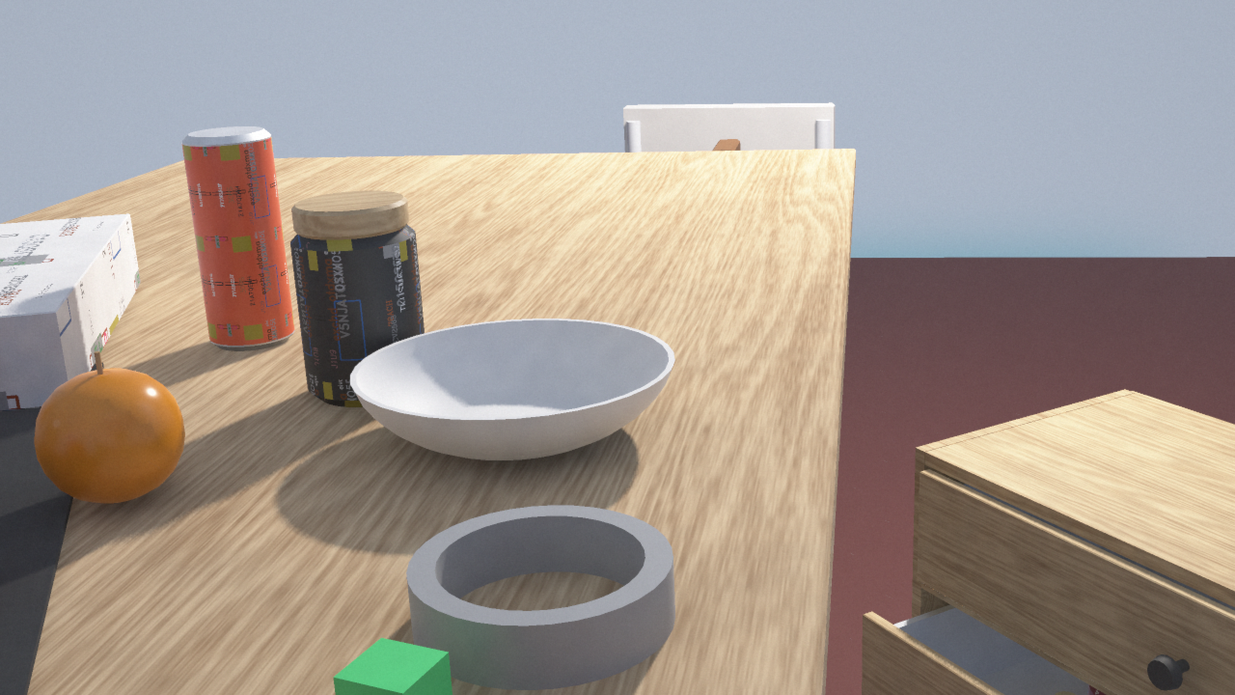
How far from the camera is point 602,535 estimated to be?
51.3 cm

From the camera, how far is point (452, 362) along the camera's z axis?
0.72m

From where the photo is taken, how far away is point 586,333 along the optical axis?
2.389 feet

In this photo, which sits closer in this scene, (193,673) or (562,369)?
(193,673)

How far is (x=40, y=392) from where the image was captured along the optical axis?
735 mm

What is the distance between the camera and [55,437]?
574 mm

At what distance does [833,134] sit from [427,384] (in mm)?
1983

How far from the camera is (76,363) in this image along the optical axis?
0.76 m

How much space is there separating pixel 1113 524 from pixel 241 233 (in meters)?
0.76

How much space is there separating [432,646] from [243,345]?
16.62 inches

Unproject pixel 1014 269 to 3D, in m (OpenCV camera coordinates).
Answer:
(1.387, -0.271, 4.654)

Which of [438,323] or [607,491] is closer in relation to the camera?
[607,491]

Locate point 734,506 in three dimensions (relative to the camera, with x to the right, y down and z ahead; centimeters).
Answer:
(5.1, 6.9, 57.7)

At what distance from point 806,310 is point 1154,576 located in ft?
1.39

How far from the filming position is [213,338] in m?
0.84

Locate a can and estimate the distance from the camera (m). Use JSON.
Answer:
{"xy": [238, 236], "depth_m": 0.810}

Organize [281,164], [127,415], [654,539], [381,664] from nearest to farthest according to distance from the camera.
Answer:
[381,664], [654,539], [127,415], [281,164]

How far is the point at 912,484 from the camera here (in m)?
2.92
